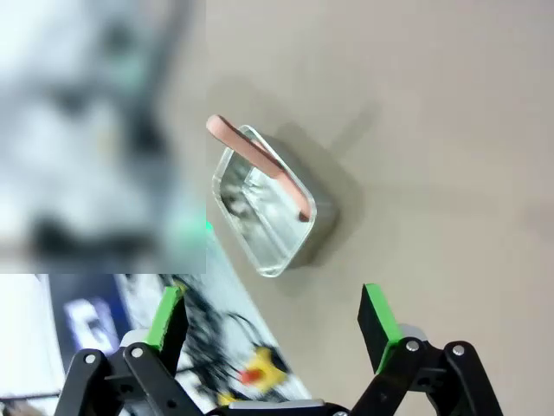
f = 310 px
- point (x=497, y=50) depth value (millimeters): 222
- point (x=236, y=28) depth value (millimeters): 545
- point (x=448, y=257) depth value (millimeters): 271
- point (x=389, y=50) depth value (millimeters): 313
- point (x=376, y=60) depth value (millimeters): 327
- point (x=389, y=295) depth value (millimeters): 318
